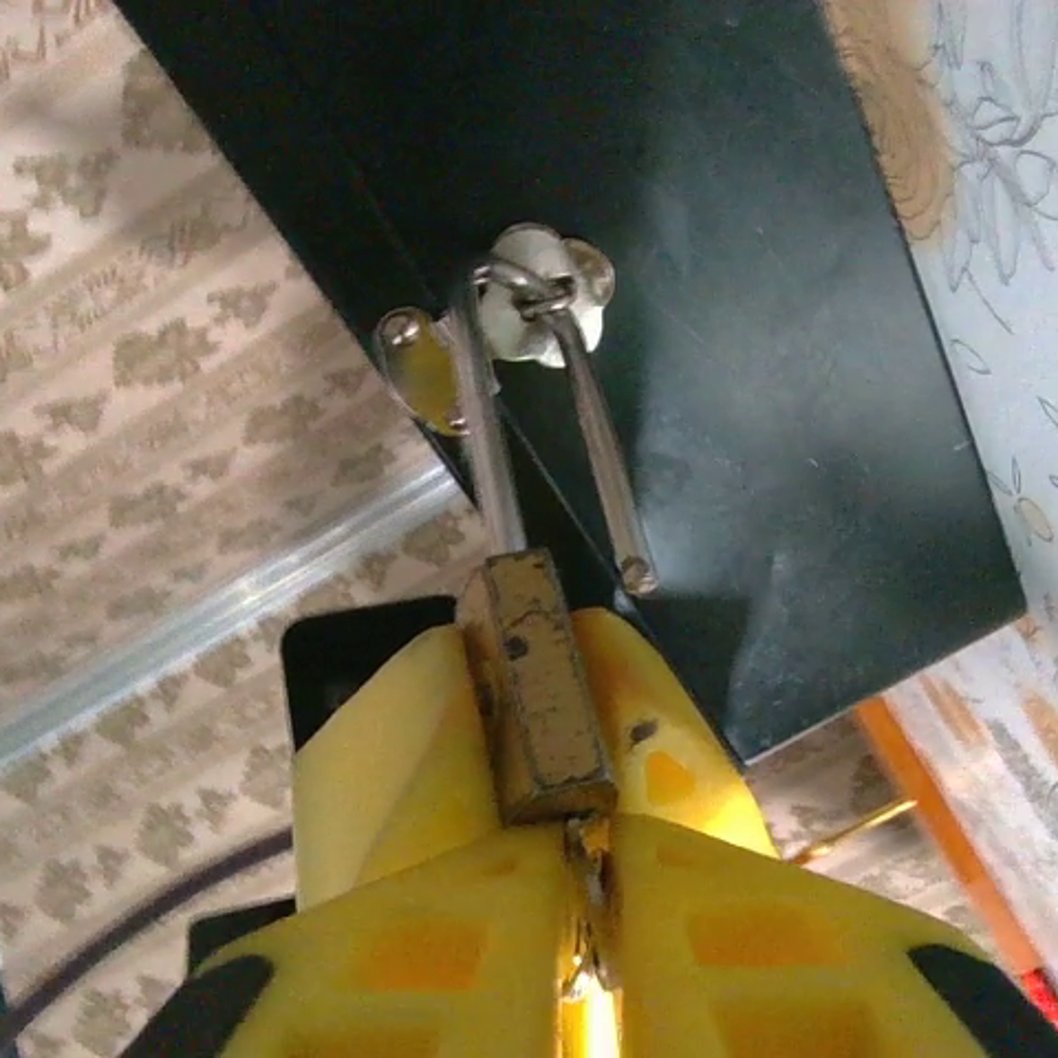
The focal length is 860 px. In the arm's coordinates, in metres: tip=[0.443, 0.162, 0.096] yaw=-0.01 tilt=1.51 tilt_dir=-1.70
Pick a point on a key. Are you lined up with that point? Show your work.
Key: at (576, 847)
Where the gripper would land, going straight down: (706, 799)
Gap right in the image ≈ -0.007 m
Gap up in the image ≈ 0.008 m, ignoring height (the point only appears below the landing spot because of the viewpoint)
Image right, in the arm's axes = (cos(yaw), sin(yaw)) = (cos(-0.01), sin(-0.01)) = (1.000, -0.010)
Image up, in the arm's axes = (-sin(yaw), cos(yaw)) = (0.010, 1.000)
Move = gap right × image right + gap up × image up = -0.007 × (1.000, -0.010) + 0.008 × (0.010, 1.000) = (-0.007, 0.008) m
New position = tip + move = (0.443, 0.162) + (-0.007, 0.008) = (0.436, 0.170) m
Length of the move = √((-0.007)² + 0.008²) = 0.011 m
Lined up (within 0.02 m)? 0.011 < 0.02, so yes
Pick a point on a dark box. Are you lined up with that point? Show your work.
Dark box: at (748, 331)
Where the gripper would land, going straight down: (706, 799)
Gap right in the image ≈ -0.030 m, ignoring height (the point only appears right of the landing spot because of the viewpoint)
Gap up in the image ≈ -0.063 m, ignoring height (the point only appears above the landing spot because of the viewpoint)
Image right, in the arm's axes = (cos(yaw), sin(yaw)) = (cos(-0.01), sin(-0.01)) = (1.000, -0.010)
Image up, in the arm's axes = (-sin(yaw), cos(yaw)) = (0.010, 1.000)
Move = gap right × image right + gap up × image up = -0.030 × (1.000, -0.010) + (-0.063) × (0.010, 1.000) = (-0.031, -0.063) m
New position = tip + move = (0.443, 0.162) + (-0.031, -0.063) = (0.412, 0.099) m
Length of the move = √((-0.031)² + (-0.063)²) = 0.070 m
Lined up (within 0.02 m)? 0.070 ≥ 0.02, so no
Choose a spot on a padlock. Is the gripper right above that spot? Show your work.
Padlock: at (532, 686)
Where the gripper would land, going straight down: (706, 799)
Gap right in the image ≈ -0.021 m
Gap up in the image ≈ 0.000 m
Image right, in the arm's axes = (cos(yaw), sin(yaw)) = (cos(-0.01), sin(-0.01)) = (1.000, -0.010)
Image up, in the arm's axes = (-sin(yaw), cos(yaw)) = (0.010, 1.000)
Move = gap right × image right + gap up × image up = -0.021 × (1.000, -0.010) + 0.000 × (0.010, 1.000) = (-0.021, 0.000) m
New position = tip + move = (0.443, 0.162) + (-0.021, 0.000) = (0.422, 0.162) m
Length of the move = √((-0.021)² + 0.000²) = 0.021 m
Lined up (within 0.02 m)? 0.021 ≥ 0.02, so no
